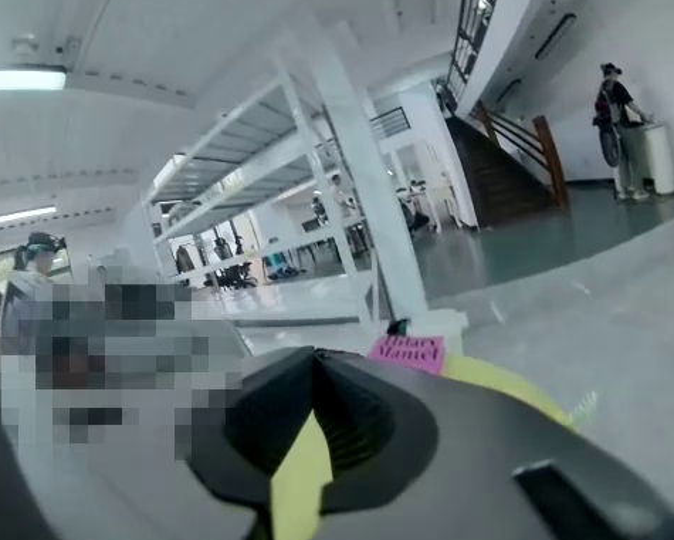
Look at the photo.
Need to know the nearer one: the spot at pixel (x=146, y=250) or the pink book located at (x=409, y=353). The pink book located at (x=409, y=353).
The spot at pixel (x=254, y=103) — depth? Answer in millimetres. Around 933 mm.
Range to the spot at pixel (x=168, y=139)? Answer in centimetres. Around 195.0 cm.
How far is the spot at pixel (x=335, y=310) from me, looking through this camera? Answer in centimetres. Around 113.5 cm.
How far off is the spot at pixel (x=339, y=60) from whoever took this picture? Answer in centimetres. Around 107.2 cm.
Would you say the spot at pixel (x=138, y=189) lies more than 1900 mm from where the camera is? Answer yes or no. Yes.
